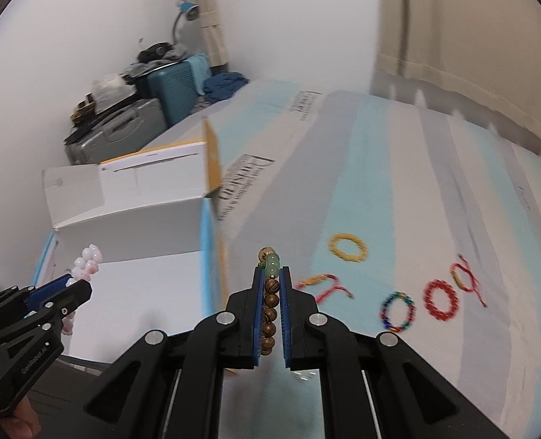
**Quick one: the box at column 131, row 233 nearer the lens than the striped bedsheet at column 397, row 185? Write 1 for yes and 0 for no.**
1

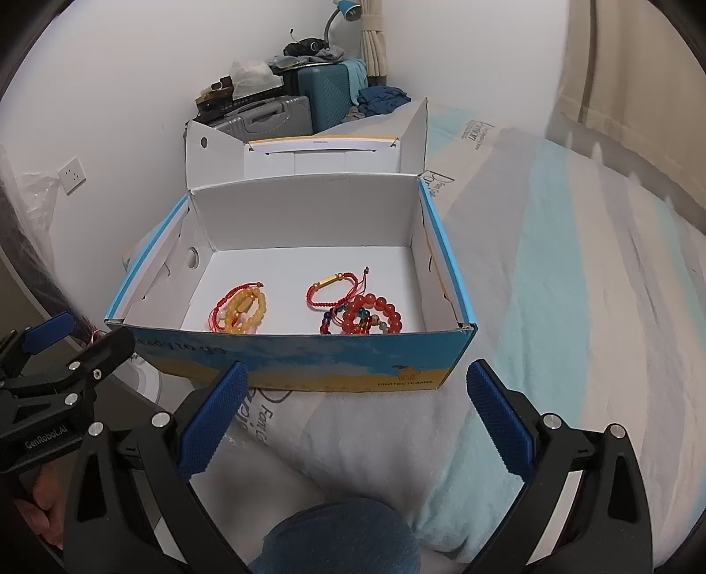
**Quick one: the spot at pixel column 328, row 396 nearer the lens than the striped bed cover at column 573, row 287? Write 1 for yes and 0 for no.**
1

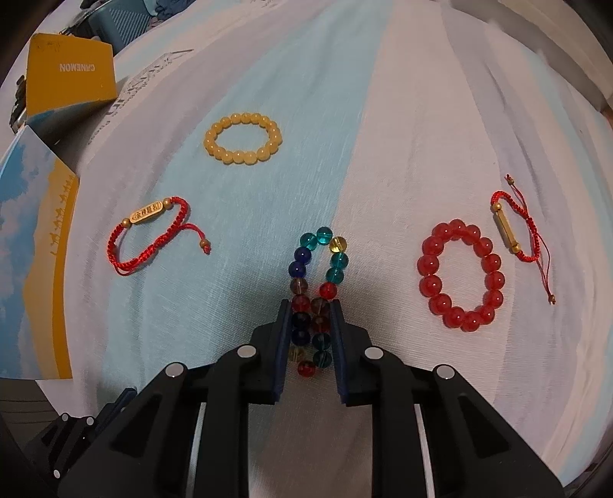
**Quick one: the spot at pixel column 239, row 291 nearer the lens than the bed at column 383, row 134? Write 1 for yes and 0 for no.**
1

